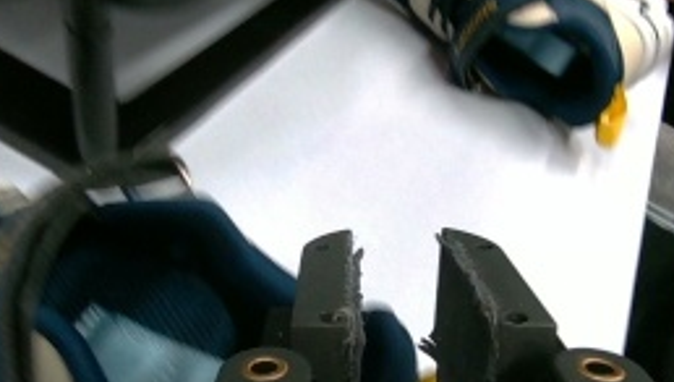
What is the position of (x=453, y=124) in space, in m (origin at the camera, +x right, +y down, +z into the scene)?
(0.073, -0.041, 0.360)

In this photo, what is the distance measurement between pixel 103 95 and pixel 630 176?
32.5cm

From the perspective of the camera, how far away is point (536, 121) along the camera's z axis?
1.276 feet

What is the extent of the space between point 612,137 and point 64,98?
30.3 centimetres

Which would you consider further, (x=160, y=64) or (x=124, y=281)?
(x=160, y=64)

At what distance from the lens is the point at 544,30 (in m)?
0.353

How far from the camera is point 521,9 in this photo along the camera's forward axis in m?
0.344

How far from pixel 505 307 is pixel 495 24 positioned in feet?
0.991

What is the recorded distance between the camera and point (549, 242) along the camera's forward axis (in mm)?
313

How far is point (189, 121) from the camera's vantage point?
293 mm

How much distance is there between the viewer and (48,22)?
1.045 feet

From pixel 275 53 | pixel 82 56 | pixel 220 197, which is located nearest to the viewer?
pixel 82 56

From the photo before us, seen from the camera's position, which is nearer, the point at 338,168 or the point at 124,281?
the point at 124,281

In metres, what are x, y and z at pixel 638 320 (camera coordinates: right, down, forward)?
(0.192, 0.082, 0.350)

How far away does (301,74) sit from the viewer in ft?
1.159

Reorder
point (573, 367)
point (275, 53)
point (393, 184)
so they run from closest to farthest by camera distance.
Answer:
point (573, 367) → point (393, 184) → point (275, 53)

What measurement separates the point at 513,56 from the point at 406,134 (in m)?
0.102

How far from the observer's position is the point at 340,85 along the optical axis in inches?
14.06

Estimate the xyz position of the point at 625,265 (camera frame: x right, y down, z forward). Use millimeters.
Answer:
(164, 42, 316)

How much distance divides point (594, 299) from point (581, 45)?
0.161 m

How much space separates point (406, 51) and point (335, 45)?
5.2 centimetres

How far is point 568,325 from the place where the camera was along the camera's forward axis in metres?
0.276
